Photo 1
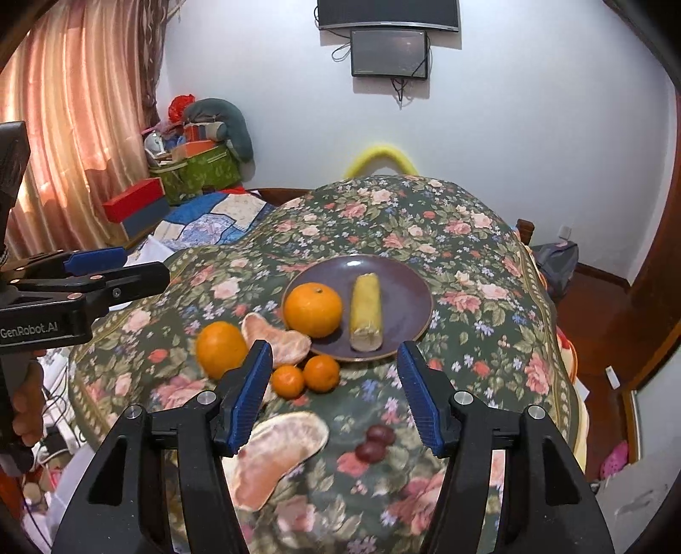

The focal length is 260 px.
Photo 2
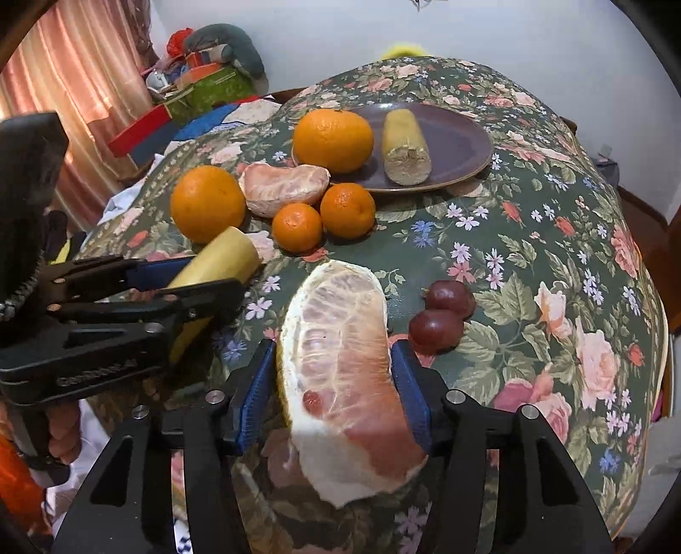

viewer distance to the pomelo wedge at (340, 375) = 9.9 centimeters
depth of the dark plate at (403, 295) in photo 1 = 34.6 centimeters
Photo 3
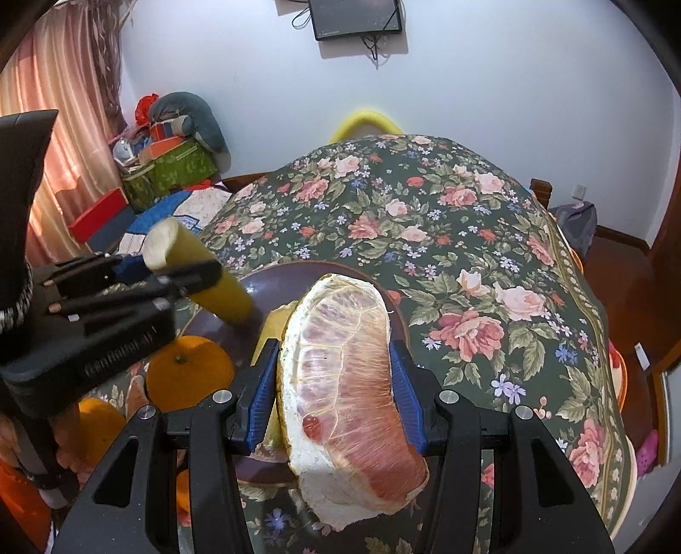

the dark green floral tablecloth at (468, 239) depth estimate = 29.1 centimeters
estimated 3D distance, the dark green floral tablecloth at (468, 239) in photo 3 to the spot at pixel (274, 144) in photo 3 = 137.9 centimeters
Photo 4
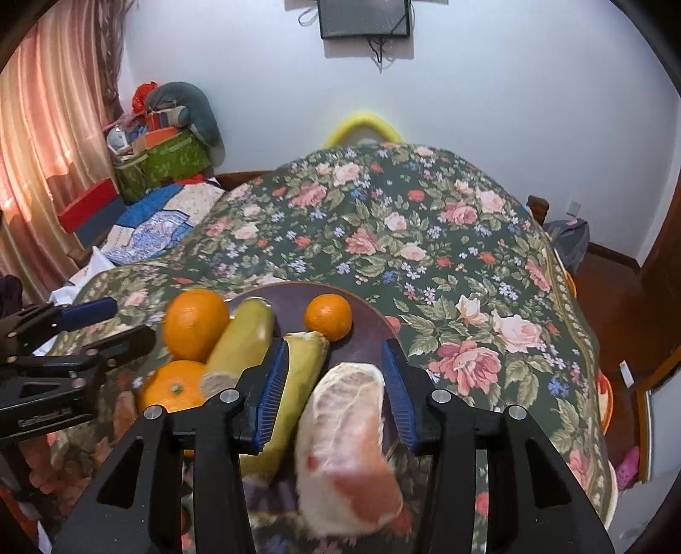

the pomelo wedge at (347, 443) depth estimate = 12.5 centimeters
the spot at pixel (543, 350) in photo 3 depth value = 15.6 centimeters
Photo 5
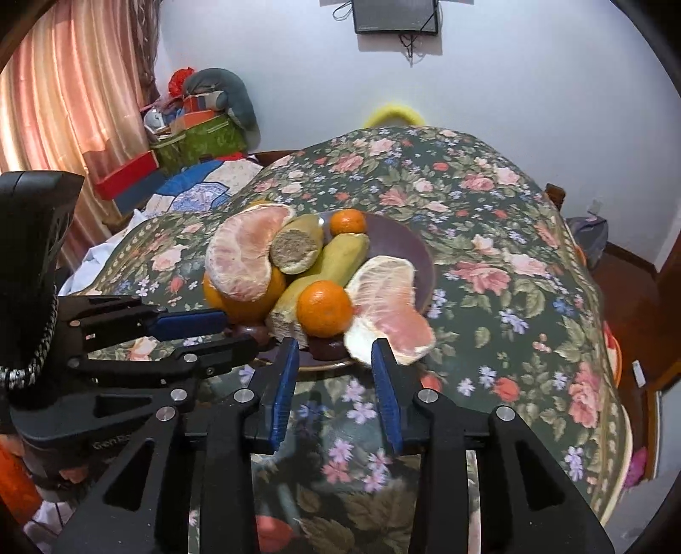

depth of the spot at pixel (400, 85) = 100.1 centimeters
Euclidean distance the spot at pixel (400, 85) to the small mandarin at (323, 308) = 135.4 centimeters
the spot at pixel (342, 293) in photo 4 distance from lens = 22.5 centimeters
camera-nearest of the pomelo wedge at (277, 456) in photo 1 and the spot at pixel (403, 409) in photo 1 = The pomelo wedge at (277, 456) in photo 1
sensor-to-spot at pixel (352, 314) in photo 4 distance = 20.4 centimeters
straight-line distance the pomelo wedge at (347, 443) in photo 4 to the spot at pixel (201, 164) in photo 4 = 171.1 centimeters
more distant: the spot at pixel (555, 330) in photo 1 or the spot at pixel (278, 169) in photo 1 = The spot at pixel (278, 169) in photo 1
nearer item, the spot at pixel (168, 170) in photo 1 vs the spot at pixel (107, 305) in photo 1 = The spot at pixel (107, 305) in photo 1
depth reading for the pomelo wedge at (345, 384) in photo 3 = 9.2 centimeters
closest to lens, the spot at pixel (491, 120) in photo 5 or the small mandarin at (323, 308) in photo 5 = The small mandarin at (323, 308) in photo 5
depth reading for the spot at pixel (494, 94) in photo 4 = 79.5 centimeters
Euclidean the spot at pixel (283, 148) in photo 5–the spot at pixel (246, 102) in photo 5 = 39.8 centimeters
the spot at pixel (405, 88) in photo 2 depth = 39.1 centimeters
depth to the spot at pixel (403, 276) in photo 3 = 25.6 centimeters
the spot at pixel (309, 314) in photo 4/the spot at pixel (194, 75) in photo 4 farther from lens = The spot at pixel (194, 75) in photo 4
